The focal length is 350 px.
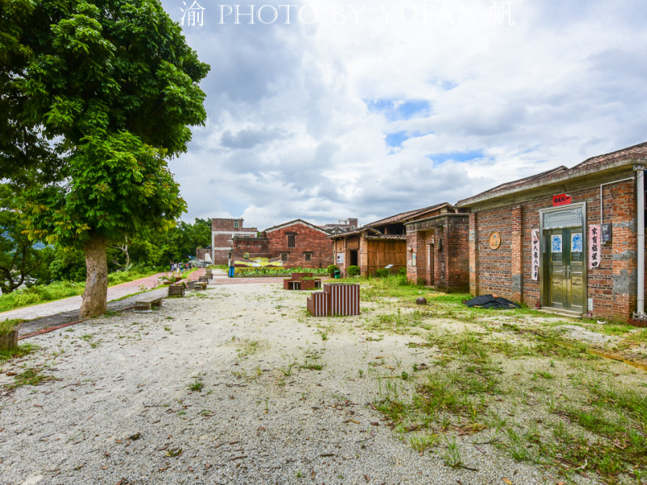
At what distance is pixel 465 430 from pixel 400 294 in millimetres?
11026

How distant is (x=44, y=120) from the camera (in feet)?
27.6

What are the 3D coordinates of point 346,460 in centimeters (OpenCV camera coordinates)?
(19, 177, 283)

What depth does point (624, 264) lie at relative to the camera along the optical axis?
7.14 meters

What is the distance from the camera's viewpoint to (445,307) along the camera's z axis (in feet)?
34.4

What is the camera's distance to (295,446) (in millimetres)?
3062

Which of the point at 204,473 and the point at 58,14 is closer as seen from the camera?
the point at 204,473

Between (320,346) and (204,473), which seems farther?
(320,346)

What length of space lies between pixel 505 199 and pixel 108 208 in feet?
36.5

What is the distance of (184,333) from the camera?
786cm

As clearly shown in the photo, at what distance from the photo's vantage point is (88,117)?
8.34 metres

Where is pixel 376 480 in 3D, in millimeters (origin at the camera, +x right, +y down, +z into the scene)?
(402, 1766, 2566)

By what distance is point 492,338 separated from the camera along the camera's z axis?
6459 millimetres

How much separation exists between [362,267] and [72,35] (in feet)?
59.8

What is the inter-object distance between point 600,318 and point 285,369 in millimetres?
7471

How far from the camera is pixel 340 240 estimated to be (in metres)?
27.2

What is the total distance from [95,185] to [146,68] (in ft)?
10.8

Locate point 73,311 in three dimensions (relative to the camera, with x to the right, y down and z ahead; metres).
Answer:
(-7.21, 2.01, 10.68)

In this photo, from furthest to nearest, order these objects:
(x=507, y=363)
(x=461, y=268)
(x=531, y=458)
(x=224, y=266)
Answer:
(x=224, y=266) → (x=461, y=268) → (x=507, y=363) → (x=531, y=458)

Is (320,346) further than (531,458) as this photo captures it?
Yes

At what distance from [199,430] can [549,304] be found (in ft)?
31.4

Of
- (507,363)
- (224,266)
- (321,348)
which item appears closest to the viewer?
(507,363)

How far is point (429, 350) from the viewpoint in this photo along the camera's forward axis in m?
5.83
